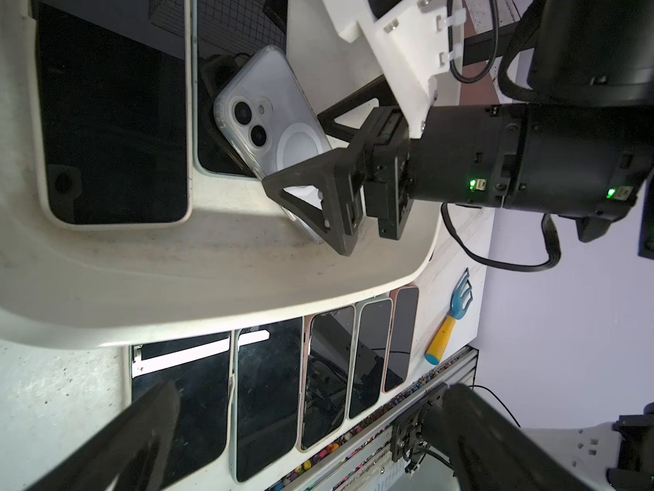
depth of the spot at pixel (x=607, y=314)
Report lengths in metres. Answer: 0.597 metres
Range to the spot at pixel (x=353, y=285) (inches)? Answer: 8.9 inches
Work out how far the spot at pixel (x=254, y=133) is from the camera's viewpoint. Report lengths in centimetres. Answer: 21.0 centimetres
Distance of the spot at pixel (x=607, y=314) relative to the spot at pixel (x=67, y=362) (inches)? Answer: 33.6 inches
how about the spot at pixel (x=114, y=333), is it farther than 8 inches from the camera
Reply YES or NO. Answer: NO
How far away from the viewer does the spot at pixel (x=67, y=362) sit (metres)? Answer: 0.161 metres
